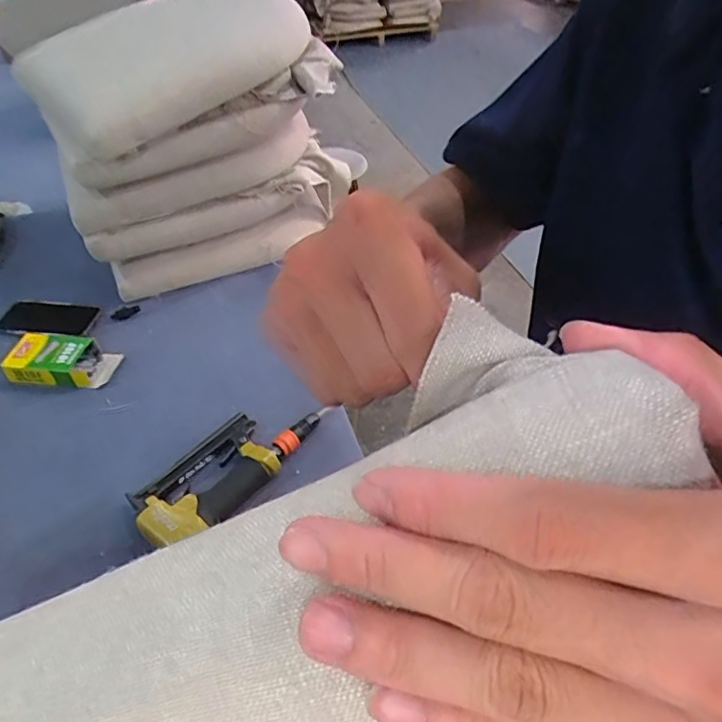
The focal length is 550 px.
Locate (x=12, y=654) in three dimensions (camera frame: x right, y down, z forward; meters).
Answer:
(-0.115, 0.097, 0.183)

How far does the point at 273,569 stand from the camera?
5.96 inches

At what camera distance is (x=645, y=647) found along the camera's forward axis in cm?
10.5

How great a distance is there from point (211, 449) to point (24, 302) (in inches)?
20.89

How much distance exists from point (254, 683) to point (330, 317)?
0.360 feet

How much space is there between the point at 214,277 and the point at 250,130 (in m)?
0.28

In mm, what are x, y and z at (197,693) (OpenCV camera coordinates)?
(-43, 88, 146)

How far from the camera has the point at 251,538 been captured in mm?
166

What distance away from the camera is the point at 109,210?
2.860 ft

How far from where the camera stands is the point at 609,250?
10.39 inches

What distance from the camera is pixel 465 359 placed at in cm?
16.5

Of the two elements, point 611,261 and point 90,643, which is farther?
point 611,261

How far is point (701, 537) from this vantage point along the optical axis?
0.10 m

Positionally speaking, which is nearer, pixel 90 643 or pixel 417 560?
pixel 417 560

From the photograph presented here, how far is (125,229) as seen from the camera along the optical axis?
0.91 meters

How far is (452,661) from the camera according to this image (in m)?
0.12

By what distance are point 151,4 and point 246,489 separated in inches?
37.55

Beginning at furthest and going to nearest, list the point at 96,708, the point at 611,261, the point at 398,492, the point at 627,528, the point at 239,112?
the point at 239,112 > the point at 611,261 > the point at 96,708 > the point at 398,492 > the point at 627,528

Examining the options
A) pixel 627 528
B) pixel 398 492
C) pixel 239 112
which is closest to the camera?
pixel 627 528

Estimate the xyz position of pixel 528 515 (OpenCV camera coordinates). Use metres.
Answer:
(0.034, 0.031, 0.112)

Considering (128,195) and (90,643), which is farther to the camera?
(128,195)

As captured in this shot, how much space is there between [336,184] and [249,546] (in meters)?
0.96

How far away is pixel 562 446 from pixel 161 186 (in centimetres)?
86.6
